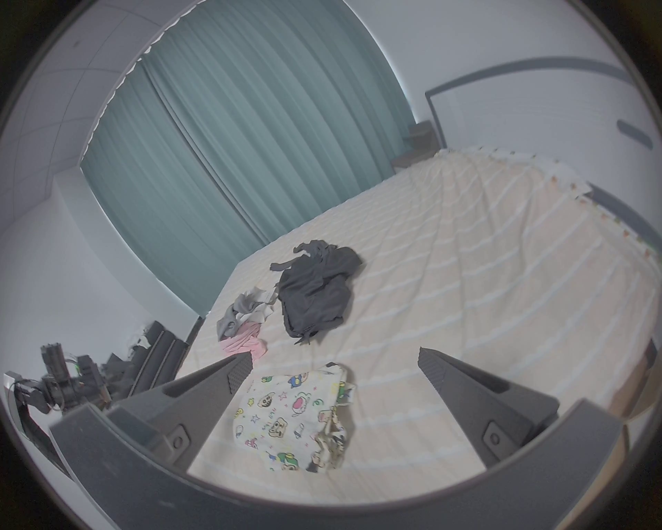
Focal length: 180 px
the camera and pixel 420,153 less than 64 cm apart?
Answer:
Nope.
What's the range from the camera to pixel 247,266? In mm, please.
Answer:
Approx. 1327 mm.
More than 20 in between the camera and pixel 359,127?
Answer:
Yep.
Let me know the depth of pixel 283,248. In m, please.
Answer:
Approx. 1.157 m.
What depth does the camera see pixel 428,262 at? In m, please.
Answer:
Approx. 0.455 m.
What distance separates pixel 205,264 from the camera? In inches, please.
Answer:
Approx. 69.1 in.
